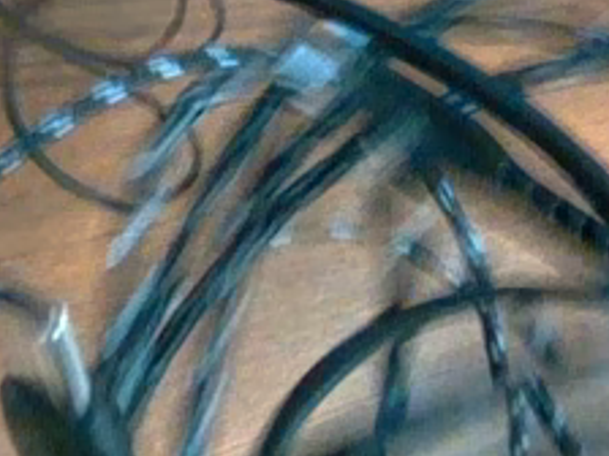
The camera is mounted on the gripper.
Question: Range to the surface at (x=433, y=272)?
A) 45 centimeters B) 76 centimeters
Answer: A

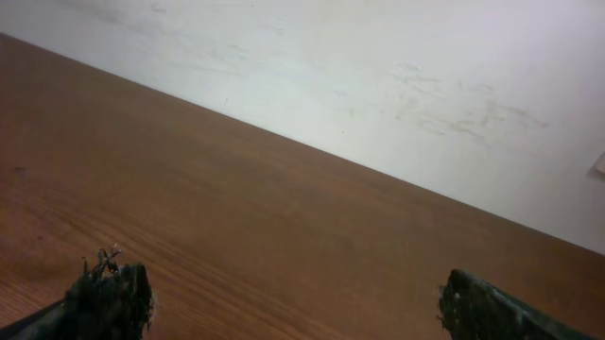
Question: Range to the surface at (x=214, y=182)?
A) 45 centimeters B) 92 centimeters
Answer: A

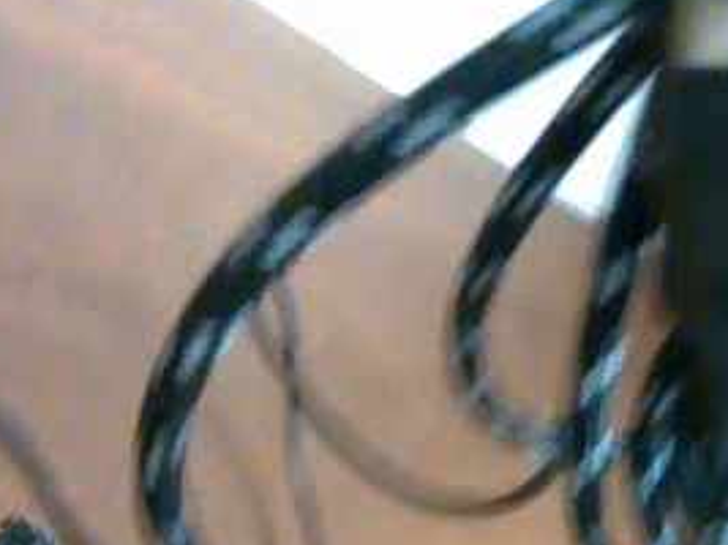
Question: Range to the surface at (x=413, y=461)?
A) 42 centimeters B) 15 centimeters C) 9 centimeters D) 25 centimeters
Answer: A

